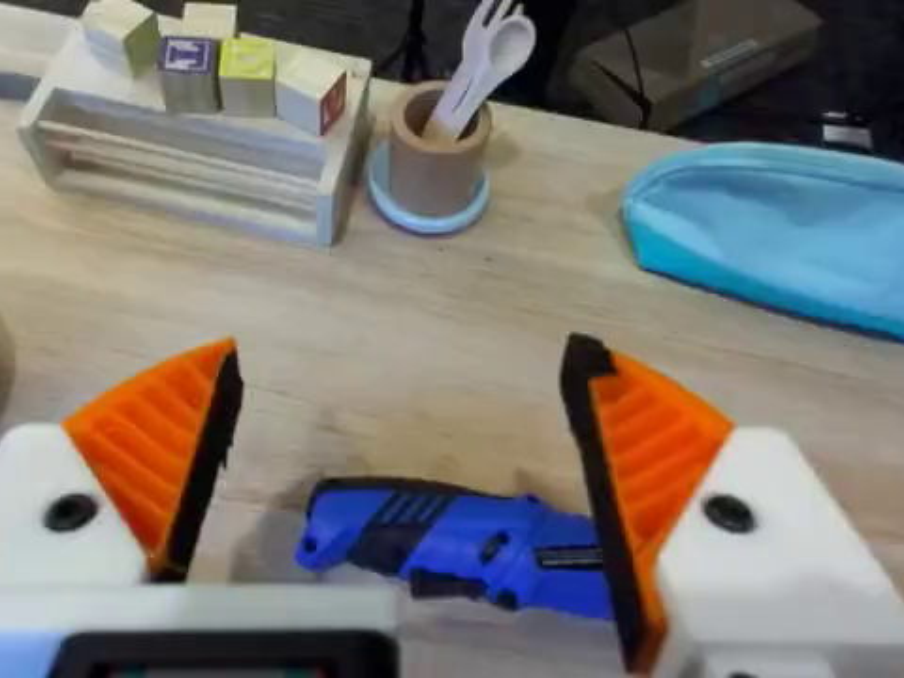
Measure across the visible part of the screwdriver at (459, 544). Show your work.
True size ≈ 4.8 cm
Edge pixels: (453, 596), (467, 490)
Apparent size = √((467 − 453)² + (596 − 490)²) = 107 px
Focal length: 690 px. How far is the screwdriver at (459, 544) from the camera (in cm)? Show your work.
Distance from the camera = focal length × true size / apparent size = 690 × 4.8 / 107 = 31.0 cm
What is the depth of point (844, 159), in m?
0.369
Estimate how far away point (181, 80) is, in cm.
37.9
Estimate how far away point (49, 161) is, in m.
0.412
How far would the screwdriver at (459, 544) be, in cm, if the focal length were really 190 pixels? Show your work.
Distance from the camera = focal length × true size / apparent size = 190 × 4.8 / 107 = 8.5 cm
